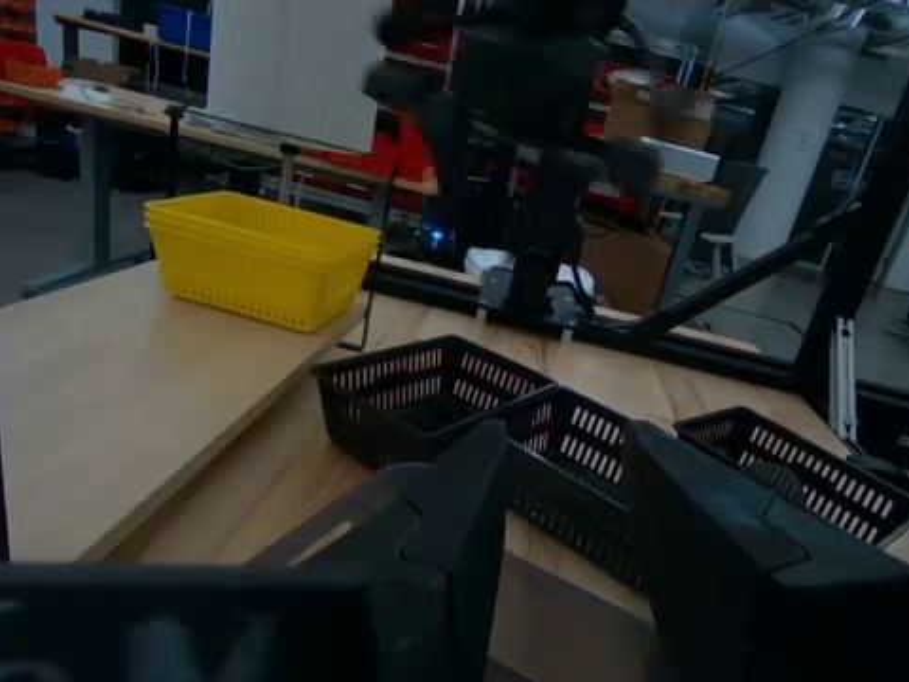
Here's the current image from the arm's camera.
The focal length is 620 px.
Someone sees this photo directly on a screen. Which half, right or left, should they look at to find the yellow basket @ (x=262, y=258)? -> left
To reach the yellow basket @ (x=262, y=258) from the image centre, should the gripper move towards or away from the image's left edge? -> towards
